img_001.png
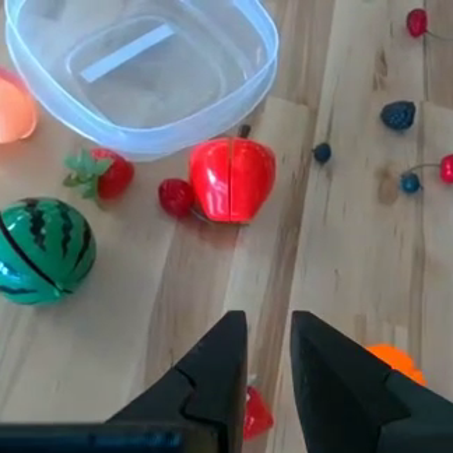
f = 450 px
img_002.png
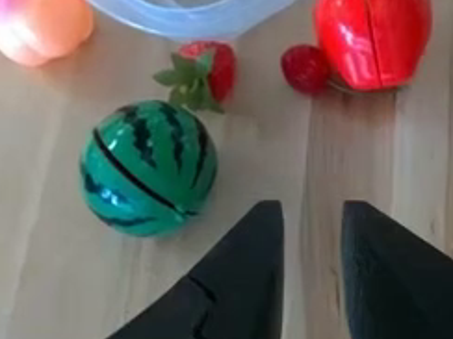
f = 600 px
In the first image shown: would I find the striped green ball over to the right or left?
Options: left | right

left

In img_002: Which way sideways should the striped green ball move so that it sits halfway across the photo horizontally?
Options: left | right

right

